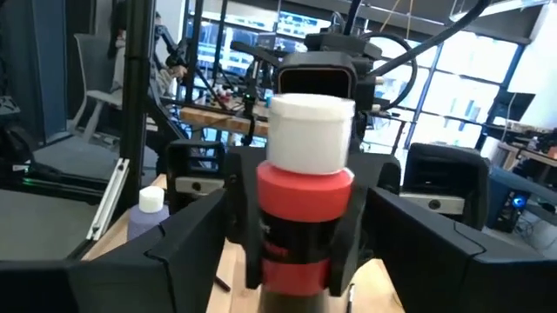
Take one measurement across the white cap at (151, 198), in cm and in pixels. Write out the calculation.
Real size: about 3.0 cm
Edges: (151, 186), (151, 212)
Size in pixels = 212 - 186 = 26 px
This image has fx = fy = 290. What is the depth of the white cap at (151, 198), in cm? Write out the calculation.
Distance = focal length * real size / size in pixels = 290 * 3.0 / 26 = 33.5 cm
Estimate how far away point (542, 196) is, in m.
2.693
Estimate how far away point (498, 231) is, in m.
2.897
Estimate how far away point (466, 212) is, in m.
0.154
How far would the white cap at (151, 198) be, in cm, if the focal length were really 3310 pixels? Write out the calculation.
Distance = focal length * real size / size in pixels = 3310 * 3.0 / 26 = 381.9 cm
